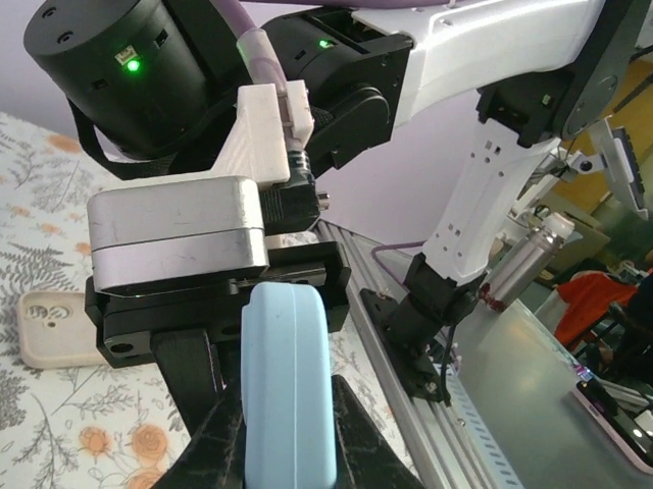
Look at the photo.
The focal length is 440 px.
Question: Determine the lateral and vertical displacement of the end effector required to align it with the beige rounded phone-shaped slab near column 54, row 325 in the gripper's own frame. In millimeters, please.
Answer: 189 millimeters to the left, then 144 millimeters down.

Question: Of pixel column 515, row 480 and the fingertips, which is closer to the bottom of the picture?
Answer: Pixel column 515, row 480.

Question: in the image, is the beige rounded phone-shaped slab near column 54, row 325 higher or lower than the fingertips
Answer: Higher.

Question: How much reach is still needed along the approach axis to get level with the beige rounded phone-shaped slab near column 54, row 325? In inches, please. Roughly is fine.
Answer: ~9 inches.

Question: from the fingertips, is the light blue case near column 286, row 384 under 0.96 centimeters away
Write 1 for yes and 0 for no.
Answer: 0

